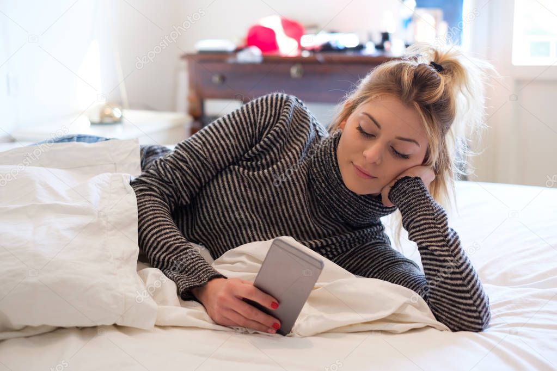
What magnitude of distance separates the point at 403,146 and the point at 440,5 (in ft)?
5.89

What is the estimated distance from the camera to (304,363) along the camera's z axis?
0.69 m

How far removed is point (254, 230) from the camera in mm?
1009

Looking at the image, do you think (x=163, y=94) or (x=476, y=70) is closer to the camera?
(x=476, y=70)

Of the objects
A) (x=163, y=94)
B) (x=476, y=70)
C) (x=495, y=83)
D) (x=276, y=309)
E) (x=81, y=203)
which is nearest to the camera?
(x=276, y=309)

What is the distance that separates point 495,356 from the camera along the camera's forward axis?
28.6 inches

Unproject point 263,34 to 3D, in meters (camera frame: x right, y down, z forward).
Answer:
(-0.07, -0.70, 2.63)

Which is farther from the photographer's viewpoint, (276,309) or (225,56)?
(225,56)

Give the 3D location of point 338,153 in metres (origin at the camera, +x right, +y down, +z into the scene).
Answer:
(0.11, -0.06, 1.03)

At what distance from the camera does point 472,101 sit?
107 cm

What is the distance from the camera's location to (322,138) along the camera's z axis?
3.67ft

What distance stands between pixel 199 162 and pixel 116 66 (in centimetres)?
183

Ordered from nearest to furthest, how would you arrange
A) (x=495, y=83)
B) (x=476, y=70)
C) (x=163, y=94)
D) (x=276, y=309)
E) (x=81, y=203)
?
(x=276, y=309) < (x=81, y=203) < (x=476, y=70) < (x=495, y=83) < (x=163, y=94)

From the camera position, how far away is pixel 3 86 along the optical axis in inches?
76.4

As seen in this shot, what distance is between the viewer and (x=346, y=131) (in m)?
1.01

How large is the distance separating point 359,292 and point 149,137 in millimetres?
1558

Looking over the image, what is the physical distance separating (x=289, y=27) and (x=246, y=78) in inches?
15.8

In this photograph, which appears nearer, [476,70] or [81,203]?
[81,203]

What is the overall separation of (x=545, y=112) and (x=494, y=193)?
105cm

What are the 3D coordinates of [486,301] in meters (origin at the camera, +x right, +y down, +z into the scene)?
(0.30, 0.17, 0.83)

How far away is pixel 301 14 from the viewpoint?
283cm

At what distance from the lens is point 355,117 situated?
3.27 feet

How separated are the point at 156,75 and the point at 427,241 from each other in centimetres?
237
